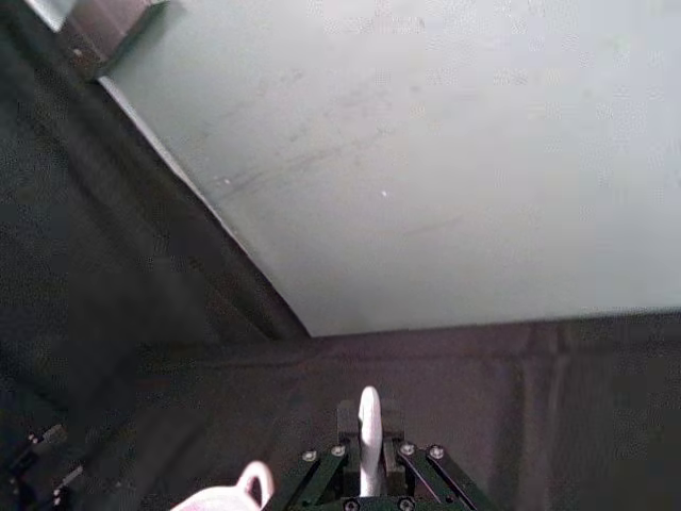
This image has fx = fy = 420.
**Question:** In this picture, how far from the camera is the surface at 661,225?
A. 92.7 cm B. 59.2 cm
**Answer:** B. 59.2 cm

**Question:** In this picture, how far from the camera is the surface at 283,66?
A. 66.5 cm B. 17.1 cm C. 131.3 cm D. 33.7 cm
**Answer:** A. 66.5 cm

**Question:** In this picture, how far from the camera is the surface at 449,137?
A. 63.3 cm B. 34.2 cm
**Answer:** A. 63.3 cm

**Question:** In this picture, how far from the camera is the surface at 171,163?
A. 20.5 cm B. 191.0 cm C. 90.8 cm D. 43.1 cm
**Answer:** C. 90.8 cm

**Question:** In this picture, how far from the camera is the surface at 194,401?
A. 29.3 cm B. 123.4 cm C. 14.3 cm D. 60.1 cm
**Answer:** D. 60.1 cm

